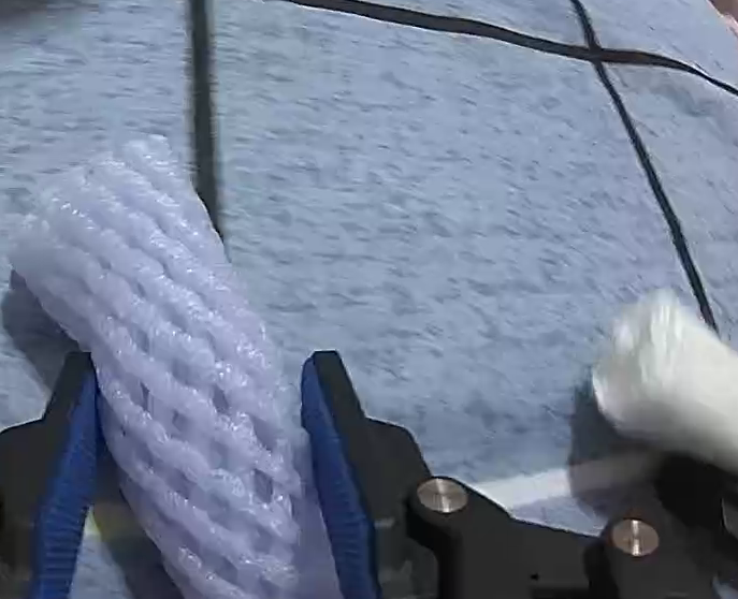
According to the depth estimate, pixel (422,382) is 0.149 m from the camera.
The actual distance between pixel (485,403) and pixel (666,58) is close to 0.203 m.
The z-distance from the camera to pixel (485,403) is 0.153 m.
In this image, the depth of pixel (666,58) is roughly 0.266 m.
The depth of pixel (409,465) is 0.092 m.
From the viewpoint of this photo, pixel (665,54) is 0.269 m away.
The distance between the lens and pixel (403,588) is 0.073 m.
